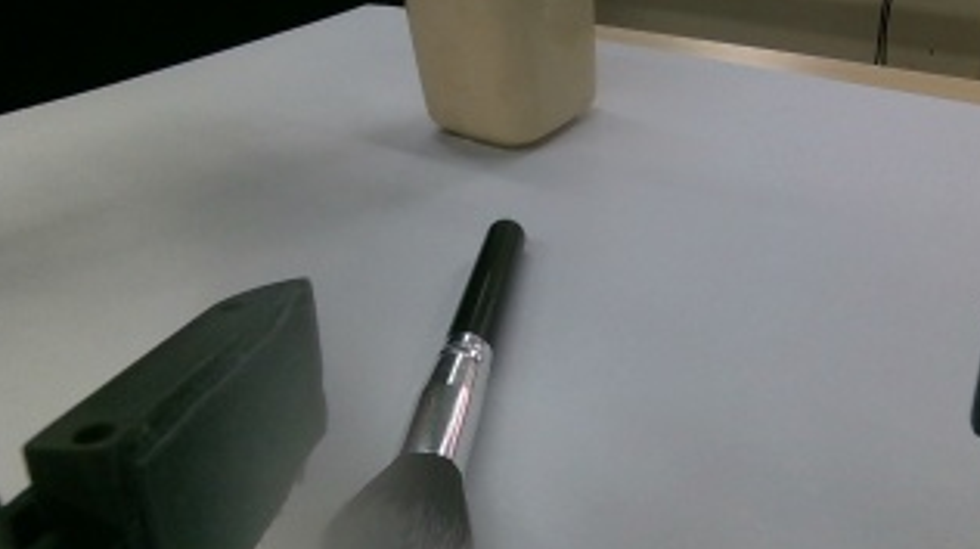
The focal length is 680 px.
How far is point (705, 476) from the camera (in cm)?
18.7
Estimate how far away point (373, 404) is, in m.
0.217
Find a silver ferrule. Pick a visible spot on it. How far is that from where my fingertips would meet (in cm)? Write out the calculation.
Where the fingertips would meet: at (638, 295), depth ≈ 11.2 cm
Silver ferrule: at (448, 417), depth ≈ 19.2 cm
Forward = object depth − fingertip depth = 19.2 − 11.2 = 8.0 cm
Right of the fingertips ≈ -4.8 cm
Down from the fingertips ≈ 3.9 cm
Straight-line distance = √(forward² + right² + down²) = √(8.0² + (-4.8)² + 3.9²) = 10.1 cm
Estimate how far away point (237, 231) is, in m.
0.315
